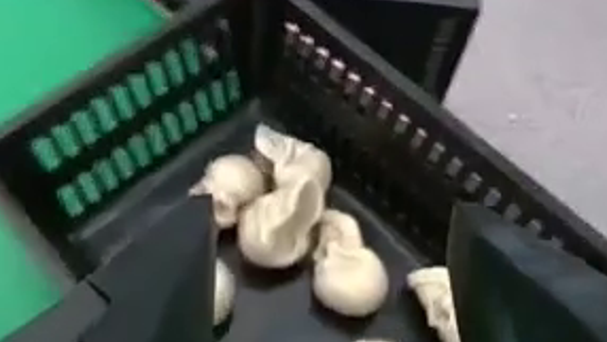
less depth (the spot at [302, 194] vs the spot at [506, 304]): the spot at [506, 304]
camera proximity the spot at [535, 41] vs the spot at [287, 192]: the spot at [287, 192]
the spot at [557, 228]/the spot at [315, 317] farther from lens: the spot at [315, 317]
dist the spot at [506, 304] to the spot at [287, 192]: 136 mm
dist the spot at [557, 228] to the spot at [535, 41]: 1299 mm
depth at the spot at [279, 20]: 222 mm
